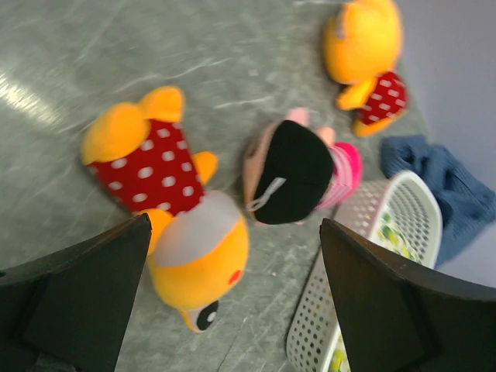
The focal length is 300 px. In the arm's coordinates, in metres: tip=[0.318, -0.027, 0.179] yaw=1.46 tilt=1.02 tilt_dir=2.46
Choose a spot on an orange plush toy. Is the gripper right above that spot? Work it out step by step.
Orange plush toy: at (135, 150)
Where the gripper would land: (150, 202)
Gap right in the image ≈ -0.012 m
Gap up in the image ≈ 0.038 m
Image right, in the arm's axes = (cos(yaw), sin(yaw)) = (cos(1.46), sin(1.46)) = (0.111, 0.994)
Image up, in the arm's axes = (-sin(yaw), cos(yaw)) = (-0.994, 0.111)
Move = gap right * image right + gap up * image up = -0.012 * (0.111, 0.994) + 0.038 * (-0.994, 0.111) = (-0.039, -0.008) m
New position = tip + move = (0.318, -0.027) + (-0.039, -0.008) = (0.279, -0.035) m
Distance to move = sqrt((-0.039)^2 + (-0.008)^2) = 0.040 m
Lined up (within 0.02 m)? 0.040 >= 0.02, so no
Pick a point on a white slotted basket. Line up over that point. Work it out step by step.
White slotted basket: at (404, 195)
Where the gripper would land: (150, 202)
Gap right in the image ≈ 0.431 m
Gap up in the image ≈ -0.021 m, ignoring height (the point only appears above the landing spot because of the viewpoint)
Image right, in the arm's axes = (cos(yaw), sin(yaw)) = (cos(1.46), sin(1.46)) = (0.111, 0.994)
Image up, in the arm's axes = (-sin(yaw), cos(yaw)) = (-0.994, 0.111)
Move = gap right * image right + gap up * image up = 0.431 * (0.111, 0.994) + (-0.021) * (-0.994, 0.111) = (0.069, 0.426) m
New position = tip + move = (0.318, -0.027) + (0.069, 0.426) = (0.387, 0.399) m
Distance to move = sqrt(0.069^2 + 0.426^2) = 0.432 m
Already lined up (within 0.02 m)? 0.432 >= 0.02, so no
